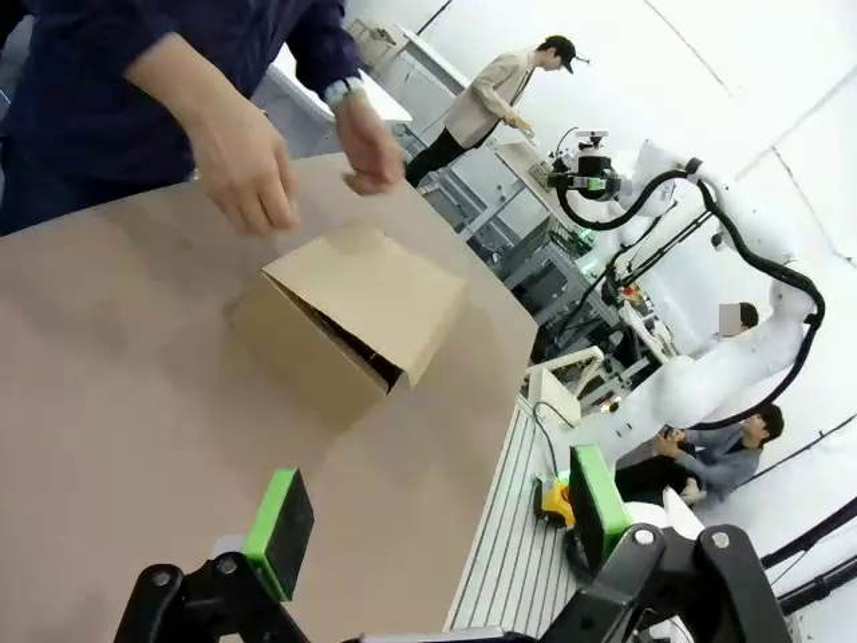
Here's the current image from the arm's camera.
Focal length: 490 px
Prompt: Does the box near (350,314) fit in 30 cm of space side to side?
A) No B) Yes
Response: B

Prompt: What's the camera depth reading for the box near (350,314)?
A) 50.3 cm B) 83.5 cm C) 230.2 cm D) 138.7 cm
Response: A

